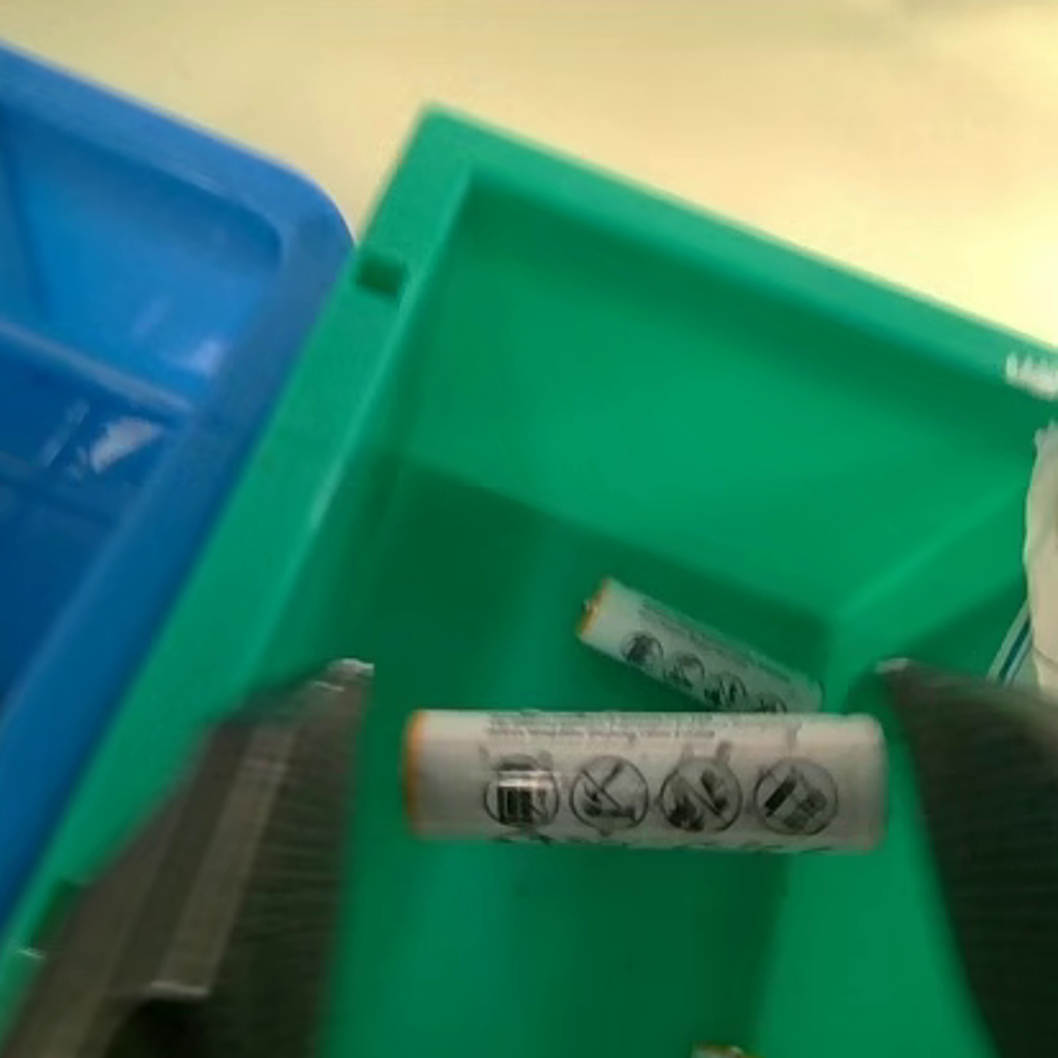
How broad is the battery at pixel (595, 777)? approx. 1.4 centimetres
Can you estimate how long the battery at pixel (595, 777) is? approx. 5.0 centimetres
